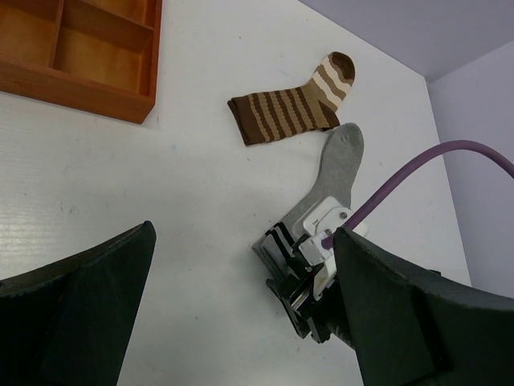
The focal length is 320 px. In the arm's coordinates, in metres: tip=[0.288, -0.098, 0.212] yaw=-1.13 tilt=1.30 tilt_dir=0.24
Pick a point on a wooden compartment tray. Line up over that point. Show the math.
Wooden compartment tray: pixel (84, 55)
Going straight down, the gripper lands at: (129, 269)
Gap right in the image ≈ -0.081 m
Gap up in the image ≈ 0.212 m
Image right, in the arm's axes = (cos(yaw), sin(yaw)) = (cos(-1.13), sin(-1.13)) = (0.427, -0.904)
Image up, in the arm's axes = (-sin(yaw), cos(yaw)) = (0.904, 0.427)
Move = gap right × image right + gap up × image up = -0.081 × (0.427, -0.904) + 0.212 × (0.904, 0.427) = (0.157, 0.164) m
New position = tip + move = (0.288, -0.098) + (0.157, 0.164) = (0.445, 0.066) m
Length of the move = √(0.157² + 0.164²) = 0.227 m
Lined up before moving (within 0.02 m)? 0.227 ≥ 0.02, so no
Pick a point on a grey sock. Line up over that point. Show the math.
Grey sock: pixel (341, 153)
Going straight down, the gripper lands at: (129, 269)
Gap right in the image ≈ 0.312 m
Gap up in the image ≈ 0.218 m
Image right, in the arm's axes = (cos(yaw), sin(yaw)) = (cos(-1.13), sin(-1.13)) = (0.427, -0.904)
Image up, in the arm's axes = (-sin(yaw), cos(yaw)) = (0.904, 0.427)
Move = gap right × image right + gap up × image up = 0.312 × (0.427, -0.904) + 0.218 × (0.904, 0.427) = (0.330, -0.189) m
New position = tip + move = (0.288, -0.098) + (0.330, -0.189) = (0.618, -0.287) m
Length of the move = √(0.330² + (-0.189)²) = 0.380 m
Lined up before moving (within 0.02 m)? 0.380 ≥ 0.02, so no
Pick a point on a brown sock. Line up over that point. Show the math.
Brown sock: pixel (274, 116)
Going straight down, the gripper lands at: (129, 269)
Gap right in the image ≈ 0.167 m
Gap up in the image ≈ 0.234 m
Image right, in the arm's axes = (cos(yaw), sin(yaw)) = (cos(-1.13), sin(-1.13)) = (0.427, -0.904)
Image up, in the arm's axes = (-sin(yaw), cos(yaw)) = (0.904, 0.427)
Move = gap right × image right + gap up × image up = 0.167 × (0.427, -0.904) + 0.234 × (0.904, 0.427) = (0.283, -0.051) m
New position = tip + move = (0.288, -0.098) + (0.283, -0.051) = (0.571, -0.149) m
Length of the move = √(0.283² + (-0.051)²) = 0.288 m
Lined up before moving (within 0.02 m)? 0.288 ≥ 0.02, so no
